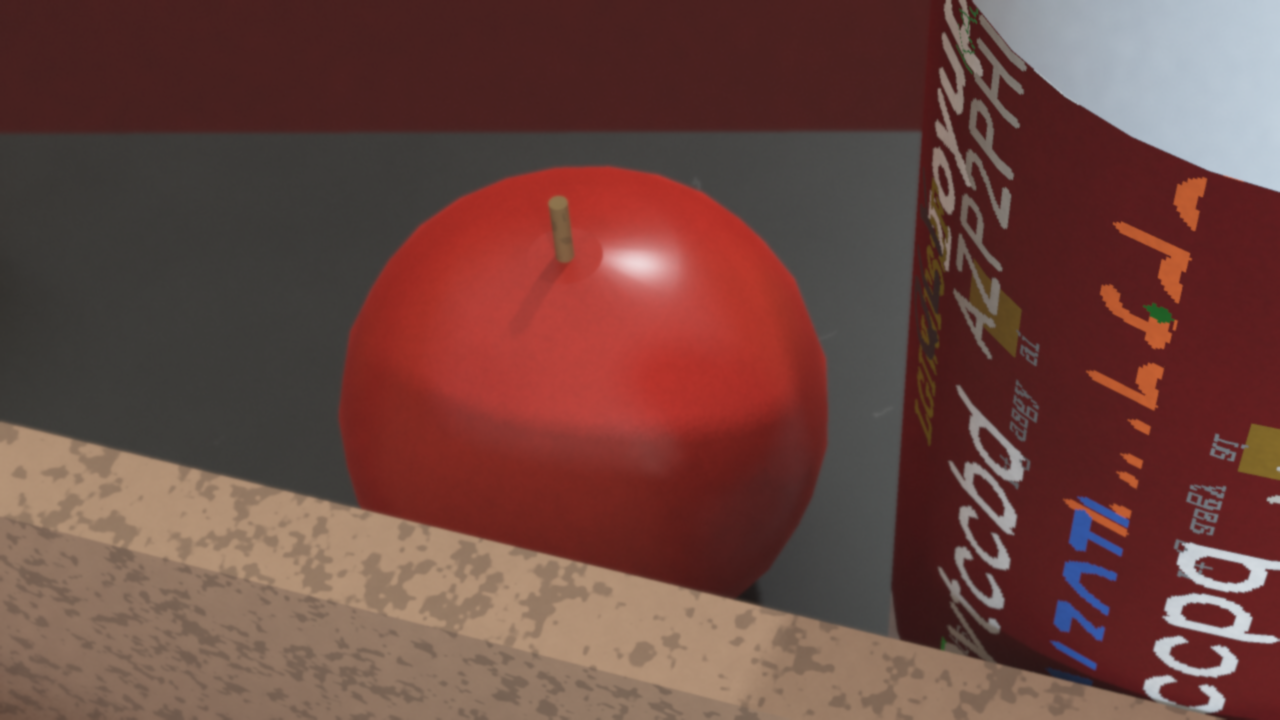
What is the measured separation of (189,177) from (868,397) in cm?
13.6

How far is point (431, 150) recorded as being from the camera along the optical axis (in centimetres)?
37.3

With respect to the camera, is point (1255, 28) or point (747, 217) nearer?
point (1255, 28)

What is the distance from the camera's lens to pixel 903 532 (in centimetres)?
23.8

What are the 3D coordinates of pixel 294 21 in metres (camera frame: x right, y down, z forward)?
(-0.124, -0.121, 0.710)

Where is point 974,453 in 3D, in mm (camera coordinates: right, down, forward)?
(34, 10, 202)

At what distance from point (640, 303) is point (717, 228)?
21mm

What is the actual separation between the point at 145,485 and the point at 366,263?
0.418ft

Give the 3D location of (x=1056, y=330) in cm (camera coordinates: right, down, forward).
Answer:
(3.7, -0.3, 17.7)

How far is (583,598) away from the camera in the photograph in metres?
0.219

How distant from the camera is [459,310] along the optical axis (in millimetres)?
263

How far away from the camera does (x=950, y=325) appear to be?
196 mm

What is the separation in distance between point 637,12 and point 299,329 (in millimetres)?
375

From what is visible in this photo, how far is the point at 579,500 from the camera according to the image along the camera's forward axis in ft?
0.842

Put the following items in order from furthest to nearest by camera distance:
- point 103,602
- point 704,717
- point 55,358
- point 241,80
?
point 241,80 > point 55,358 > point 103,602 > point 704,717

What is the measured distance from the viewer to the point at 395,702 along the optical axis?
0.236m

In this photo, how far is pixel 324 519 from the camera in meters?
0.228

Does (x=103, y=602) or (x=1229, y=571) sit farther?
(x=103, y=602)

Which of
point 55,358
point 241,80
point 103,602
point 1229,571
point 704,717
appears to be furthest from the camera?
point 241,80

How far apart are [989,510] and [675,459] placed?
61 mm

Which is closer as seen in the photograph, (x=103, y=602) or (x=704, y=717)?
(x=704, y=717)

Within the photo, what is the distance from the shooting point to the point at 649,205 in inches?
10.75
